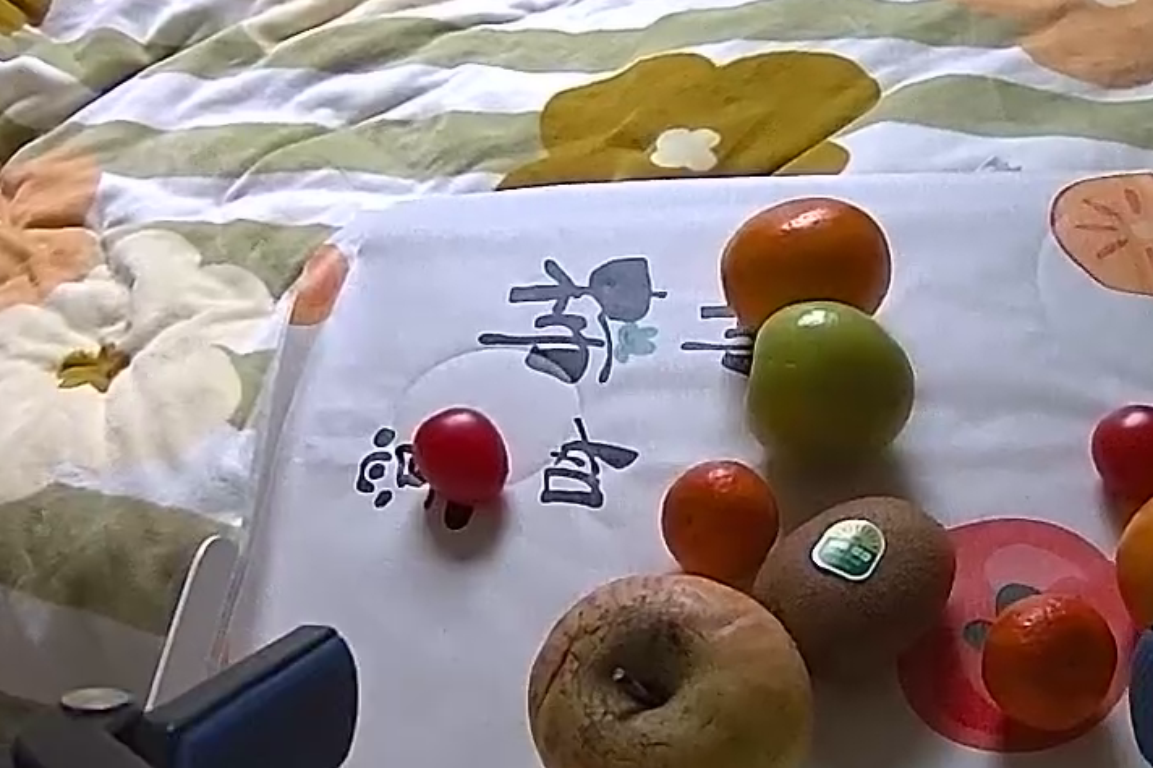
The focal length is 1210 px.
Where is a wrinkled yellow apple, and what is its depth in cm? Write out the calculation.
Pixel: (671, 710)
Edges: (528, 712), (812, 712)
Apparent size = 812 - 528 = 284 px
Actual size ≈ 7.2 cm
Depth = focal length · actual size / apparent size = 1210 · 7.2 / 284 = 30.7 cm
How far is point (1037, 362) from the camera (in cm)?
44.6
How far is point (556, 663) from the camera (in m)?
0.302
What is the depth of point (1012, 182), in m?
0.528
